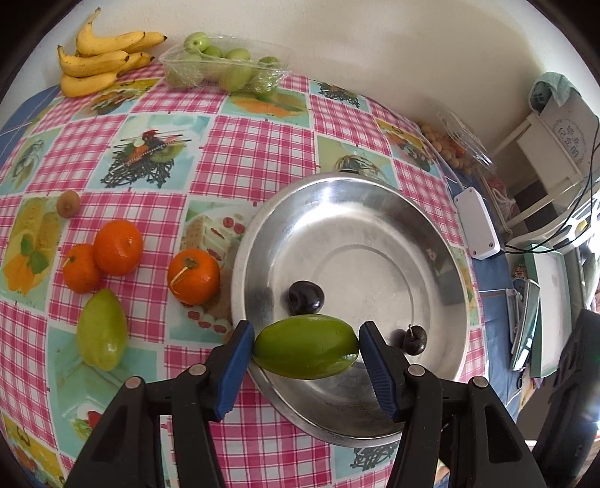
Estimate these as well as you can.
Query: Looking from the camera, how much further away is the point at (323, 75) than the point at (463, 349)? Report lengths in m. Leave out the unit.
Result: 0.147
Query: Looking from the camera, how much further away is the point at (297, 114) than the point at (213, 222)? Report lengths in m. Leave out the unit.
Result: 0.083
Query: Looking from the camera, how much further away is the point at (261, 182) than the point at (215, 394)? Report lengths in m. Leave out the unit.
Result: 0.139
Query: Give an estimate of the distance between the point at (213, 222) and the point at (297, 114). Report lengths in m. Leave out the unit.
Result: 0.195
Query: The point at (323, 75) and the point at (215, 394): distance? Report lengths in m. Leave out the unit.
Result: 0.480
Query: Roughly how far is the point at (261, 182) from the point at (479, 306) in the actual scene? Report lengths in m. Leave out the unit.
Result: 0.325
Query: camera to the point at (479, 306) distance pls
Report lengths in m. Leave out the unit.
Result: 0.256
